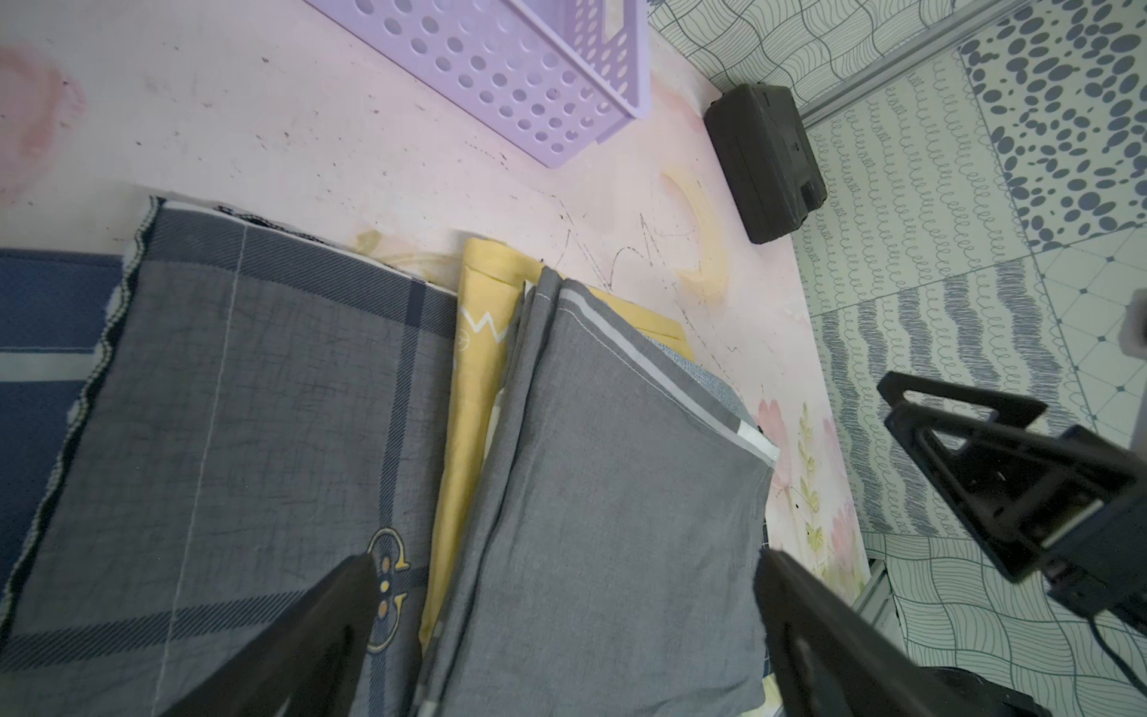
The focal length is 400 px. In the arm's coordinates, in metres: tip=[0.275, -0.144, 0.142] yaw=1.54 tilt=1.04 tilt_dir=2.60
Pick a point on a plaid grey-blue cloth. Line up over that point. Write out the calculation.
Plaid grey-blue cloth: at (249, 404)
Going straight down, the gripper lands at: (404, 553)
Error right in the image ≈ -0.067 m
Error up in the image ≈ 0.048 m
Image right, in the arm's axes = (cos(yaw), sin(yaw)) = (cos(1.54), sin(1.54)) = (0.031, 1.000)
Image up, in the arm's axes = (-sin(yaw), cos(yaw)) = (-1.000, 0.031)
Move = error right × image right + error up × image up = -0.067 × (0.031, 1.000) + 0.048 × (-1.000, 0.031) = (-0.050, -0.066) m
New position = tip + move = (0.275, -0.144) + (-0.050, -0.066) = (0.225, -0.210) m
Length of the move = √((-0.050)² + (-0.066)²) = 0.083 m
Already lined up (within 0.02 m)? 0.083 ≥ 0.02, so no
